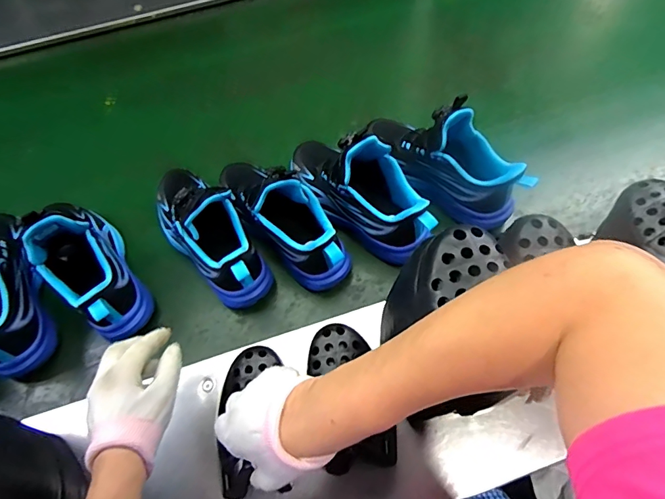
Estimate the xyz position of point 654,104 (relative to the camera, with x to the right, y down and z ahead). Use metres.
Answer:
(0.541, -0.245, 0.729)

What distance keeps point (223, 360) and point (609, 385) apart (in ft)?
1.465

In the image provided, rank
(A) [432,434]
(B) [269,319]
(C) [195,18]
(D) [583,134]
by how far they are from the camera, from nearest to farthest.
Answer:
(A) [432,434]
(B) [269,319]
(D) [583,134]
(C) [195,18]

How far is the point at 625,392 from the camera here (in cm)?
18.0

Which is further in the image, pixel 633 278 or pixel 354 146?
pixel 354 146

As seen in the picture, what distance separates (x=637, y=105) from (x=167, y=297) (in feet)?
2.682

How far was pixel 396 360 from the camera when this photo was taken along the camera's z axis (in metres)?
0.280

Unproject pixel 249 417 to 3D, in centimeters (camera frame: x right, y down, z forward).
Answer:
(-6.5, 13.2, 34.1)

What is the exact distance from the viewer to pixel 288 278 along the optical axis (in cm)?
61.9

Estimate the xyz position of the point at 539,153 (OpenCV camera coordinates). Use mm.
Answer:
(335, -154, 701)

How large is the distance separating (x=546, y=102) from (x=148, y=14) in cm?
83.1

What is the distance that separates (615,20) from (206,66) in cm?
79.7

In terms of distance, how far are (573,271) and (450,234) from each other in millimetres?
162

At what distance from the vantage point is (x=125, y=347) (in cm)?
42.7

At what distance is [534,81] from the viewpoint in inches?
31.12

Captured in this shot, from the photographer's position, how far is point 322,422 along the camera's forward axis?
0.304 meters

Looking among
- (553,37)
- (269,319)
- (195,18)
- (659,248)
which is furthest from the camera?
(195,18)

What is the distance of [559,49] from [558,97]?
0.428ft

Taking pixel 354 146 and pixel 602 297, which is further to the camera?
pixel 354 146

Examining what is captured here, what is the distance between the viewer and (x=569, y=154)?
0.699m

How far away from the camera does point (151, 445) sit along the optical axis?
0.376 metres

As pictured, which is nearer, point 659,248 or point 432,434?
point 659,248

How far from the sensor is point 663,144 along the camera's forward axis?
691mm
